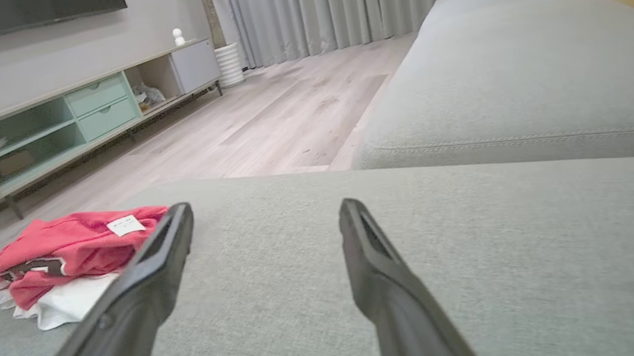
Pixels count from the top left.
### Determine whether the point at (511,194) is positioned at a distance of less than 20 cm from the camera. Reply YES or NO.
NO.

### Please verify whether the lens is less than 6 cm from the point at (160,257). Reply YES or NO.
NO.

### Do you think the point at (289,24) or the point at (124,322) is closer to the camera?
point at (124,322)

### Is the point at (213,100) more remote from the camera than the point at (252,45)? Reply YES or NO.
NO.

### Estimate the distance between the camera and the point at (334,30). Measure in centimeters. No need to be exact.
364

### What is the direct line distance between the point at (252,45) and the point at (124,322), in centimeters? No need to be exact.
417

